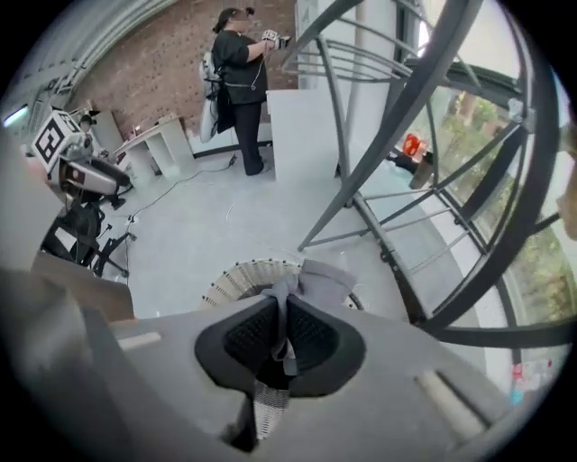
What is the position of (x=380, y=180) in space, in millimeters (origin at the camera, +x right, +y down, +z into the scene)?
(594, -296, 715)

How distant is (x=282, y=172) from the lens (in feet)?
3.925

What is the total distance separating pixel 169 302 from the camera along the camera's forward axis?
584mm

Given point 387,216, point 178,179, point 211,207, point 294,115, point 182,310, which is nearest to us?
point 182,310

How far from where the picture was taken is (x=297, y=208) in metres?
1.011

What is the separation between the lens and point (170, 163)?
139.6 centimetres

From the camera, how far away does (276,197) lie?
1102 millimetres

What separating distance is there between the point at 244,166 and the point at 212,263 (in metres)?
0.992

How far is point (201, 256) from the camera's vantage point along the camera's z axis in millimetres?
777

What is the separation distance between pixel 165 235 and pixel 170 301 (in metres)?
0.561

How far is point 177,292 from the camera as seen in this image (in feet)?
2.054

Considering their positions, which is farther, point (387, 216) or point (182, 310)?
point (387, 216)

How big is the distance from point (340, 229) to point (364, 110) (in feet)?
3.129

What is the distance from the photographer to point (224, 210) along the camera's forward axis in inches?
40.36

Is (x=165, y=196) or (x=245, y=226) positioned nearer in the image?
(x=245, y=226)

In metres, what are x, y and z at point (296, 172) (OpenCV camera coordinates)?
(0.103, -0.508, 1.202)

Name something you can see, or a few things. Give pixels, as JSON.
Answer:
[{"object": "cloth", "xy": [320, 282]}]

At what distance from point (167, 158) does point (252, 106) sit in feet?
4.617
